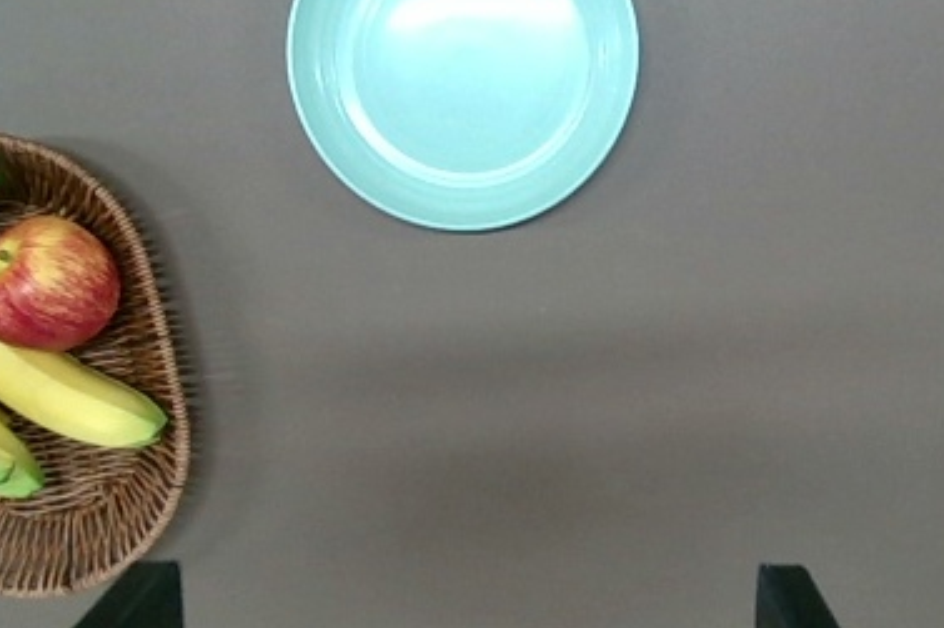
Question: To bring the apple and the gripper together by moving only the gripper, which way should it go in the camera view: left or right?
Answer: left

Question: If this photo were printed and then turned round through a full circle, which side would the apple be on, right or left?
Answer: left

